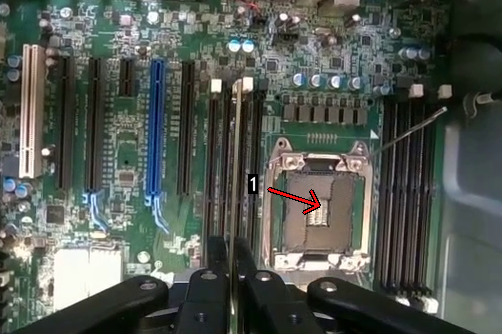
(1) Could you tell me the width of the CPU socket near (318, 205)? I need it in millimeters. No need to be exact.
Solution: 76
